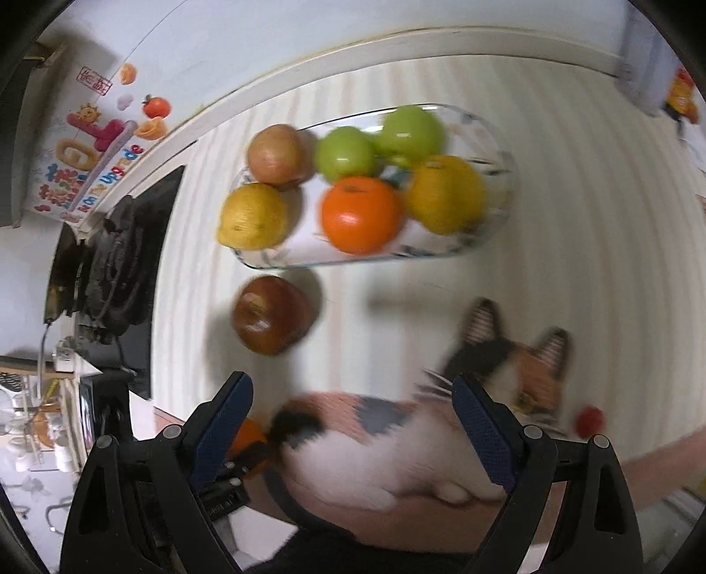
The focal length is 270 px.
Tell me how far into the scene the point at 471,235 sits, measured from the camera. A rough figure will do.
18cm
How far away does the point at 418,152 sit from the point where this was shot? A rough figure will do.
18cm
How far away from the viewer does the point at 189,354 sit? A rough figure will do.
29cm
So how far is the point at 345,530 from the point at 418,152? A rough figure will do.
33cm
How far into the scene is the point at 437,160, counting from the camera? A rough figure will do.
15cm
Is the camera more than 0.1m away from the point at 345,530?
yep
